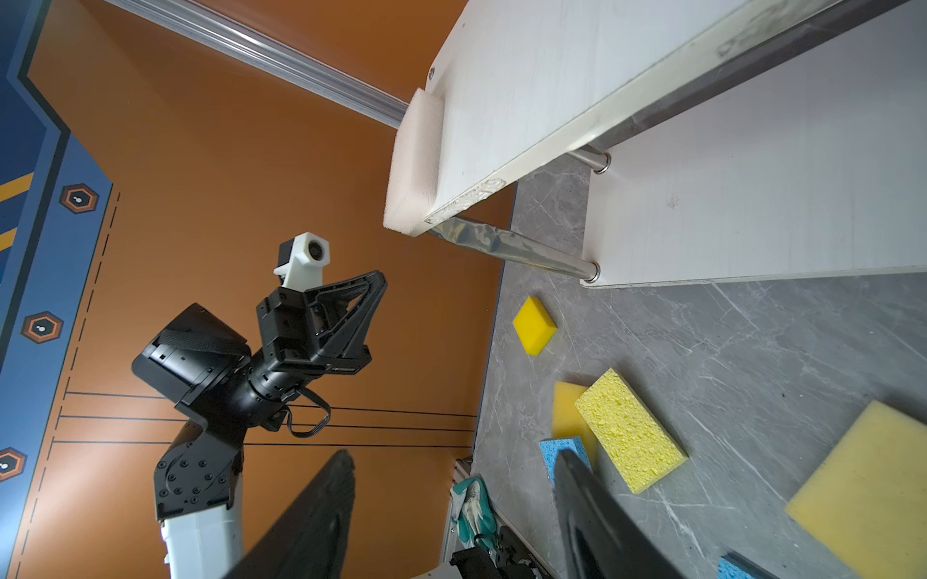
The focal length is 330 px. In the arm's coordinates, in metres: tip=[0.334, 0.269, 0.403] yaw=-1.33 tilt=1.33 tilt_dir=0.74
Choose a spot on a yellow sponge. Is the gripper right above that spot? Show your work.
Yellow sponge: at (639, 445)
Going straight down, the gripper lands at: (898, 478)
Gap right in the picture ≈ -0.189 m
Gap up in the picture ≈ 0.039 m
Picture right, in the arm's axes = (cos(yaw), sin(yaw)) = (cos(-1.33), sin(-1.33)) = (0.238, -0.971)
Picture up, in the arm's axes = (-sin(yaw), cos(yaw)) = (0.971, 0.238)
Move = gap right × picture right + gap up × picture up = -0.189 × (0.238, -0.971) + 0.039 × (0.971, 0.238) = (-0.007, 0.193) m
New position = tip + move = (0.334, 0.269) + (-0.007, 0.193) = (0.327, 0.462) m
Length of the move = √((-0.007)² + 0.193²) = 0.193 m
Lined up (within 0.02 m)? 0.193 ≥ 0.02, so no
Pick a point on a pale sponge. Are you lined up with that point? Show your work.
Pale sponge: at (416, 147)
Going straight down, the gripper lands at: (898, 478)
Gap right in the picture ≈ -0.082 m
Gap up in the picture ≈ 0.234 m
Picture right, in the arm's axes = (cos(yaw), sin(yaw)) = (cos(-1.33), sin(-1.33)) = (0.238, -0.971)
Picture up, in the arm's axes = (-sin(yaw), cos(yaw)) = (0.971, 0.238)
Move = gap right × picture right + gap up × picture up = -0.082 × (0.238, -0.971) + 0.234 × (0.971, 0.238) = (0.208, 0.135) m
New position = tip + move = (0.334, 0.269) + (0.208, 0.135) = (0.542, 0.404) m
Length of the move = √(0.208² + 0.135²) = 0.248 m
Lined up (within 0.02 m)? 0.248 ≥ 0.02, so no
